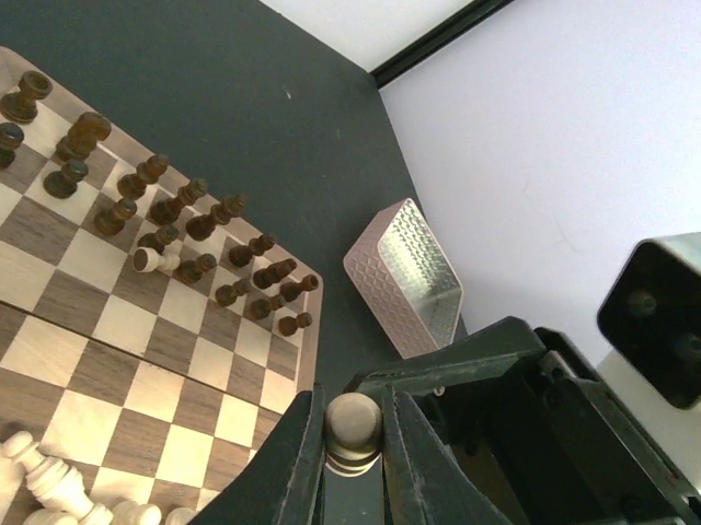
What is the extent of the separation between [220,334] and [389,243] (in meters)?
0.357

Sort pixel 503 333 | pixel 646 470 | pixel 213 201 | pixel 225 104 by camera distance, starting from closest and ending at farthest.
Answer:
pixel 646 470
pixel 503 333
pixel 213 201
pixel 225 104

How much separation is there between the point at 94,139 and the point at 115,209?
0.138 feet

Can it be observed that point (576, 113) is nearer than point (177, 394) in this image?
No

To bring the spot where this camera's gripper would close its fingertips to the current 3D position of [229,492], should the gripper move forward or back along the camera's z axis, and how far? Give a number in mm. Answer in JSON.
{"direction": "back", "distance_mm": 42}

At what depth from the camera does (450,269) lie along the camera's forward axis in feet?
2.128

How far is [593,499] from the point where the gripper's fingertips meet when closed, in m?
0.098

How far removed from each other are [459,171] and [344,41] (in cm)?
31.0

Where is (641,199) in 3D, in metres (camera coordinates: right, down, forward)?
(0.442, -0.101, 0.650)

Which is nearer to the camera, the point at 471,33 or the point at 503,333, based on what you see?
the point at 503,333

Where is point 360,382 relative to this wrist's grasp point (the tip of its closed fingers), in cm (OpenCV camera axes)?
(0.2, 0.4, 4.1)

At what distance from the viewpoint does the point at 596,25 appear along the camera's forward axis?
676mm

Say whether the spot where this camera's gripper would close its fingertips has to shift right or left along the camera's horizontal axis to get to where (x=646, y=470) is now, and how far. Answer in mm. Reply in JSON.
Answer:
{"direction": "right", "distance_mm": 88}

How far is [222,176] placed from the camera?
0.391 meters

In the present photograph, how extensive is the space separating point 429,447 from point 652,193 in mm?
740

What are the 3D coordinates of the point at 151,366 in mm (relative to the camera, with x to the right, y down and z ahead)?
(-118, 60, 251)

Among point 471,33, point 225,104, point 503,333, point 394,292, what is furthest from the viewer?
point 471,33

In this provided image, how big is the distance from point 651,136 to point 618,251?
178mm

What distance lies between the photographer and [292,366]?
346mm

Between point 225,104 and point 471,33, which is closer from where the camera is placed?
point 225,104

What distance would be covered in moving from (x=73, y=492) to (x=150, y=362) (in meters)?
0.077

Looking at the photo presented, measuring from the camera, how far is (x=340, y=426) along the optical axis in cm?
8.5

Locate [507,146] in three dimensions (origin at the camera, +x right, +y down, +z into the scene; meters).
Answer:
(0.273, -0.211, 0.753)

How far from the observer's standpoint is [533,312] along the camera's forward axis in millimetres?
737

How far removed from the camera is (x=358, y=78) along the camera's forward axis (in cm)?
76.8

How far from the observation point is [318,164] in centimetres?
54.0

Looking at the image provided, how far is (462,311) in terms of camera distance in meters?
0.801
